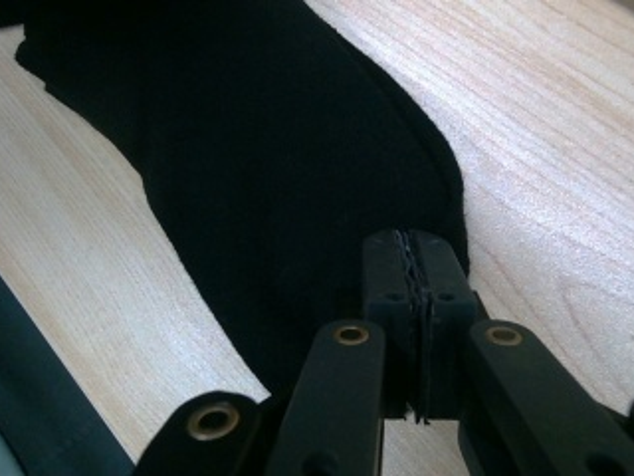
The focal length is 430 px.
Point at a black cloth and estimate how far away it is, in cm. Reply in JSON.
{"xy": [284, 147], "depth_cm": 12.8}
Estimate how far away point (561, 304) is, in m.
0.112
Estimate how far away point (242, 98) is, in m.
0.135
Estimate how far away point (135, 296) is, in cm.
14.5
